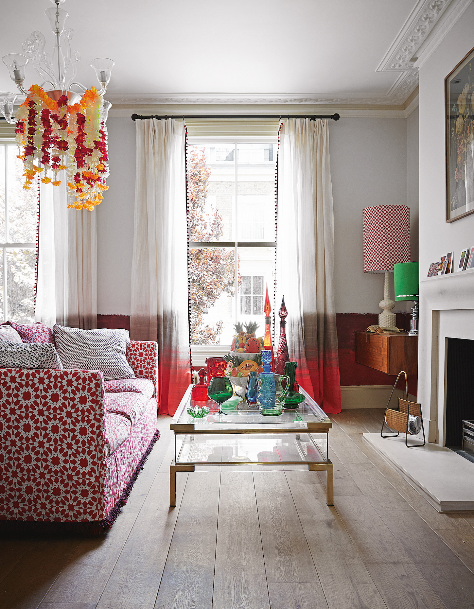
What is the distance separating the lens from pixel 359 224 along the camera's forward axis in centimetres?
442

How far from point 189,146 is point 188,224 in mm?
816

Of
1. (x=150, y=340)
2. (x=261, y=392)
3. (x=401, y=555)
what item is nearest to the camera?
(x=401, y=555)

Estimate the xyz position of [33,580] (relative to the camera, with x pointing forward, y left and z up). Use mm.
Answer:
(1598, 742, -1008)

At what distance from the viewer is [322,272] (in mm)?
4277

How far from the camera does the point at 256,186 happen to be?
4.53m

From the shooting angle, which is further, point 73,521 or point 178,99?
point 178,99

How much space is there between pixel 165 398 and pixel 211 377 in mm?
1569

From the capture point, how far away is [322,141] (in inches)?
170

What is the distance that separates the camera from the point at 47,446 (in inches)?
74.6

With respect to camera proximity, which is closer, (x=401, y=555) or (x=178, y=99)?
(x=401, y=555)

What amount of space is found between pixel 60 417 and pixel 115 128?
3405 mm

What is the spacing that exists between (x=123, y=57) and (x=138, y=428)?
2.91m

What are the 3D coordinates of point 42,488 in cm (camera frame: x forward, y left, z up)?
(191, 84, -80)

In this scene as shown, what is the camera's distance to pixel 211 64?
3.68m

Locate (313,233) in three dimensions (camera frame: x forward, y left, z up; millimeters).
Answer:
(4261, -745, 692)

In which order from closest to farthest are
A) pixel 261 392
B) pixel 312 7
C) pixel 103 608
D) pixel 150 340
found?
pixel 103 608 < pixel 261 392 < pixel 312 7 < pixel 150 340

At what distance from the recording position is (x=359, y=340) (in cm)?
429

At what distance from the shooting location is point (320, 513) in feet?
6.96

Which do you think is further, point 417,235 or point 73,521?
point 417,235

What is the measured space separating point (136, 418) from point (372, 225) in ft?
8.85

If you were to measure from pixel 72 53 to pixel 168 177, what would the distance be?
1368 millimetres

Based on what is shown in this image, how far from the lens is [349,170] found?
14.5ft
